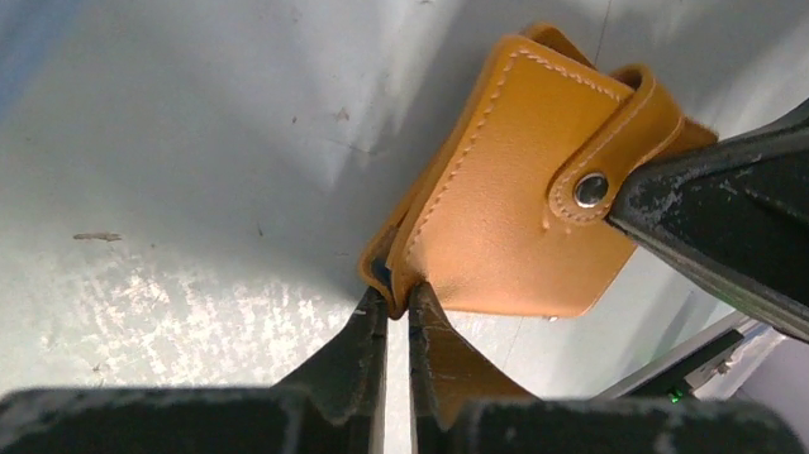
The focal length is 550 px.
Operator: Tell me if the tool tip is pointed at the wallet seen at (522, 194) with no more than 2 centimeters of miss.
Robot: No.
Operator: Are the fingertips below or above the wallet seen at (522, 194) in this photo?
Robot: The fingertips appear below the wallet seen at (522, 194) in the photo.
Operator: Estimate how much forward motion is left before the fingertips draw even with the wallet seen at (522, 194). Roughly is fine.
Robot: 1 centimeter forward.
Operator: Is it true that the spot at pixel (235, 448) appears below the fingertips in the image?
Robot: Yes.
